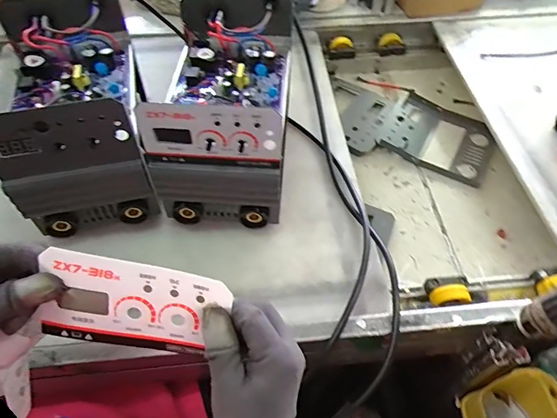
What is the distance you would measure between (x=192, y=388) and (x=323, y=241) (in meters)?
0.248

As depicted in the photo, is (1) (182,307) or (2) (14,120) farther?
(2) (14,120)

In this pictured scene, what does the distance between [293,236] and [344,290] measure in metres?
0.097

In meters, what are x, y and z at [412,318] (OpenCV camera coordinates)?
(0.152, 0.125, 0.477)

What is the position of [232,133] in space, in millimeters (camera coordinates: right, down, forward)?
(-47, -78, 432)

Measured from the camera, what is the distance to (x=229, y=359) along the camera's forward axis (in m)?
0.292

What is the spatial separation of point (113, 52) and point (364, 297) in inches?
16.65

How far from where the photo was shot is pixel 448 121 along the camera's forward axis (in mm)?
777

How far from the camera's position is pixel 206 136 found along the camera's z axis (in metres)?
0.436

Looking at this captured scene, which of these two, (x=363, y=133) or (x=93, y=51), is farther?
(x=363, y=133)

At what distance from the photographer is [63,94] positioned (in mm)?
479

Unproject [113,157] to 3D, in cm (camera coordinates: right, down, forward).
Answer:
(-18.2, -5.6, 46.3)

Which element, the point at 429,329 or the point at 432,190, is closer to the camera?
the point at 429,329

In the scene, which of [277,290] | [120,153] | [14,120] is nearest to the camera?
[14,120]

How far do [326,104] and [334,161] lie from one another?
11.2 cm

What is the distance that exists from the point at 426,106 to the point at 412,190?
201mm

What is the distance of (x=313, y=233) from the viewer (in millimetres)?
554

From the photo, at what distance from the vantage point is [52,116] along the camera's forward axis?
1.338 ft

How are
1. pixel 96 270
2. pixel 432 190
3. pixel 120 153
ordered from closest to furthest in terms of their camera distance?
pixel 96 270 → pixel 120 153 → pixel 432 190

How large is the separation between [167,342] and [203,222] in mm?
230

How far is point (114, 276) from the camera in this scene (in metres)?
0.311

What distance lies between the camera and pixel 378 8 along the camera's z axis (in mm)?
833

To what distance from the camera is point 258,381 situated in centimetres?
29.0
